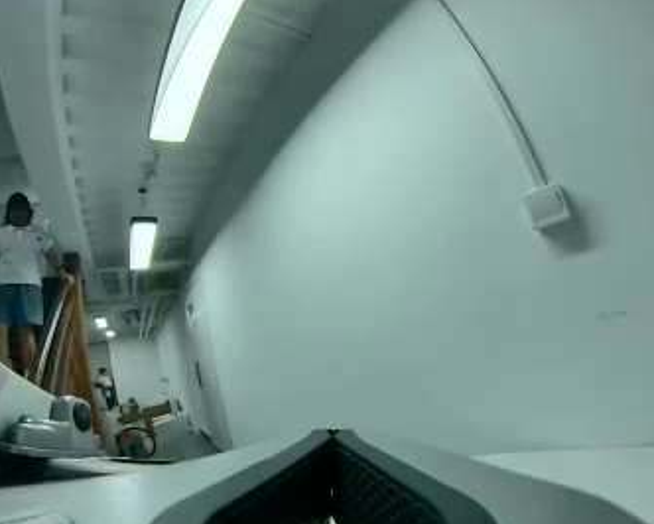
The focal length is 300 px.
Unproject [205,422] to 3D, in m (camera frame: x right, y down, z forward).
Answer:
(-1.583, 2.027, 3.381)

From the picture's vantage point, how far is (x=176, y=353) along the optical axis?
3818 millimetres

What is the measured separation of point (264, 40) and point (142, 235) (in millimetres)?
1697

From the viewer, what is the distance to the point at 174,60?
0.924 meters

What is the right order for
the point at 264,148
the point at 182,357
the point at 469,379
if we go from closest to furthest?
the point at 469,379
the point at 264,148
the point at 182,357

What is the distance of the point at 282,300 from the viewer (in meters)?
1.550

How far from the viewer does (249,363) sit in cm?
200.0

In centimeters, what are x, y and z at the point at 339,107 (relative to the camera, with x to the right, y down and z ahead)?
(4.6, -61.3, 112.9)

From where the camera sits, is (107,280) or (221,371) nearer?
(221,371)

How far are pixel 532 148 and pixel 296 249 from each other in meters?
1.052

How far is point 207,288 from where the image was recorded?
2.691 metres

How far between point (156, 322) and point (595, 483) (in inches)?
181.58

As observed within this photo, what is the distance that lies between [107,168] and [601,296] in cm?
258.5

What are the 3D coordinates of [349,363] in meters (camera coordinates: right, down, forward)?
(0.089, 0.404, 1.144)

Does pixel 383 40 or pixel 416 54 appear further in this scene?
pixel 383 40

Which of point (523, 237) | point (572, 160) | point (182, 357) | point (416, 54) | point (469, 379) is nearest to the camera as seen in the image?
point (572, 160)

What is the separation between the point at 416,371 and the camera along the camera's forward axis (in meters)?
0.880

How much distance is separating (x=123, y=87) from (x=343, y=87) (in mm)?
1149

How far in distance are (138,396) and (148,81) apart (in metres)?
3.916

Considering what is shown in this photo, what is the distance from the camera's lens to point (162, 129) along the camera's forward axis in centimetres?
122.9

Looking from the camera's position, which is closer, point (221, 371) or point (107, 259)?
point (221, 371)

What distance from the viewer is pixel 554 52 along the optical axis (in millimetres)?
517

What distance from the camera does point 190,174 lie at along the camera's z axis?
2170 mm
